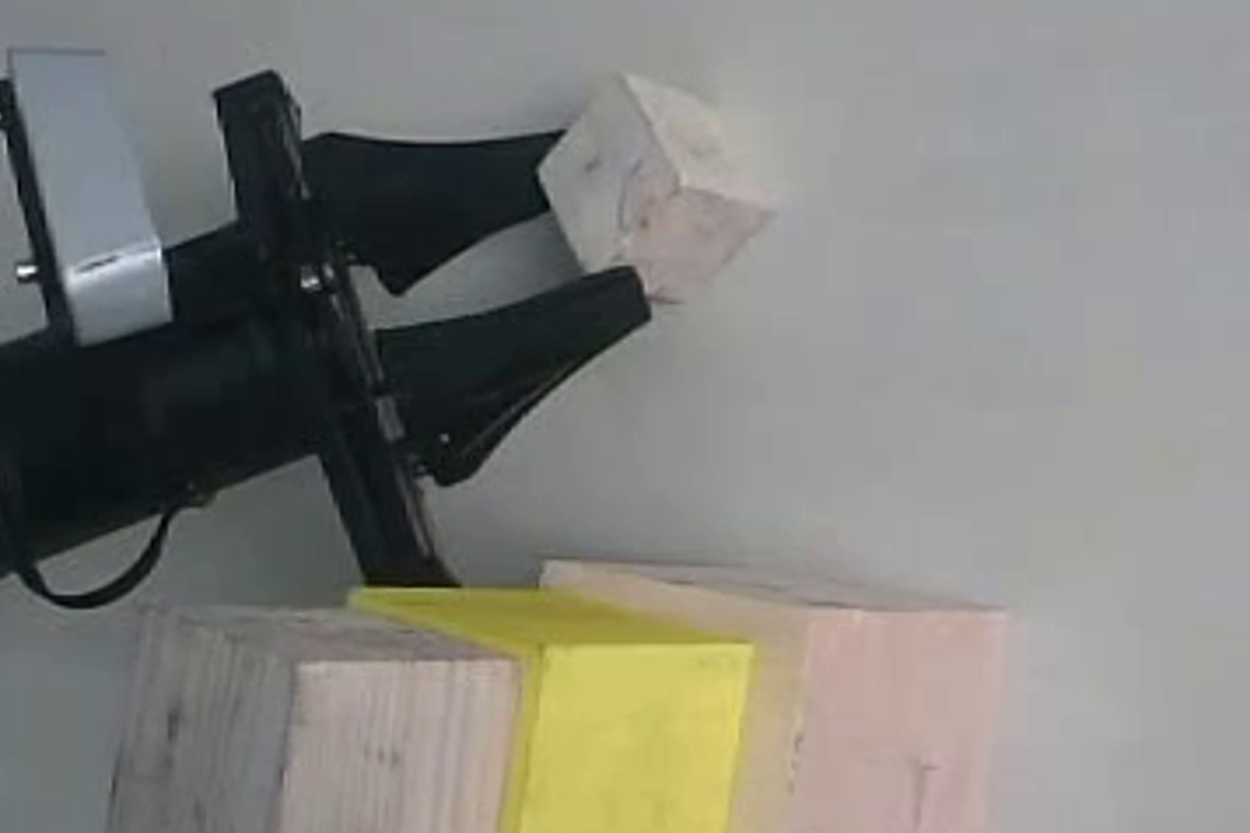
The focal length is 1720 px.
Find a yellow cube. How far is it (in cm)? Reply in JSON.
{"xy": [628, 729], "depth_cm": 35.0}
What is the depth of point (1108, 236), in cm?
41.5
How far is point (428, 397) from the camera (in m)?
0.43
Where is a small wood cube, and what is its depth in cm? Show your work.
Pixel: (309, 785)
Endpoints: (122, 755), (498, 817)
Apparent size = sqrt((498 - 122)**2 + (817 - 755)**2) = 381 px
Real size ~ 7.0 cm
Distance = focal length * real size / apparent size = 1720 * 7.0 / 381 = 31.6 cm
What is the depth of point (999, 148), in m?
0.43
